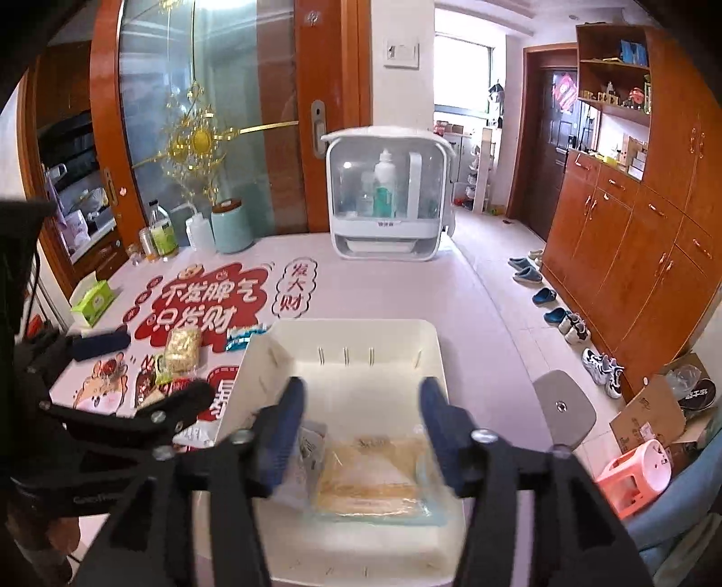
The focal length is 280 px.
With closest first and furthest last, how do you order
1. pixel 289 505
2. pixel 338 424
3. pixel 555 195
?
pixel 289 505 < pixel 338 424 < pixel 555 195

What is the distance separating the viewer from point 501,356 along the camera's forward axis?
412mm

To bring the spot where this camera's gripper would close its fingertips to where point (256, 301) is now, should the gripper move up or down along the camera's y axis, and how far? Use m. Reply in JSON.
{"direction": "up", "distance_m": 0.056}

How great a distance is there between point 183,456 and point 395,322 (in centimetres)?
30.9

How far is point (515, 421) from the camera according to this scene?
0.32 metres

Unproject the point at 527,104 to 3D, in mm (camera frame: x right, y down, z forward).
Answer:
(1712, -2131, 1850)

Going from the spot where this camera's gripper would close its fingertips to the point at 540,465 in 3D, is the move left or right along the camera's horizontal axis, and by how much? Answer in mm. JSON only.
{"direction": "right", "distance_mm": 56}

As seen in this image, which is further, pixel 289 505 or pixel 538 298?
pixel 538 298

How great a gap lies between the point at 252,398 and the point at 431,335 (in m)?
0.24

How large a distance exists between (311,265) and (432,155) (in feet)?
1.19

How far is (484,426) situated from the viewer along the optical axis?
32.3 centimetres

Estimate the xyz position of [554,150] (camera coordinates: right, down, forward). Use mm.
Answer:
(1903, -1587, 1874)

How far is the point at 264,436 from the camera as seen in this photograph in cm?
8.3

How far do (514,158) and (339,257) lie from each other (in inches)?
112.05

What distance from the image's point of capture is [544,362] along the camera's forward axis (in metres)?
1.25

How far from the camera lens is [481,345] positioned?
0.43 m

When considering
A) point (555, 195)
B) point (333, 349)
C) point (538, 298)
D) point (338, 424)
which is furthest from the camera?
point (555, 195)

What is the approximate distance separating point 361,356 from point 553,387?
27.10 inches

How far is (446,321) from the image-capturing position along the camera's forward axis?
0.48 metres

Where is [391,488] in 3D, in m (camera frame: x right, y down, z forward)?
(0.031, 0.185, 0.245)

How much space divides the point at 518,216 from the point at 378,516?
3.38 m

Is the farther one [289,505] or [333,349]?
[333,349]

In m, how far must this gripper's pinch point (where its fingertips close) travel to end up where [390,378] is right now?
0.27

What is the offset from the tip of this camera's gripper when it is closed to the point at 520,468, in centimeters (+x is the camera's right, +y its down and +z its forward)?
(4.8, 1.2, -6.4)

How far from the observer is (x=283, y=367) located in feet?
1.31

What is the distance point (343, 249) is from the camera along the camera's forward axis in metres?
0.62

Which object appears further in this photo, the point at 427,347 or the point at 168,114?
the point at 168,114
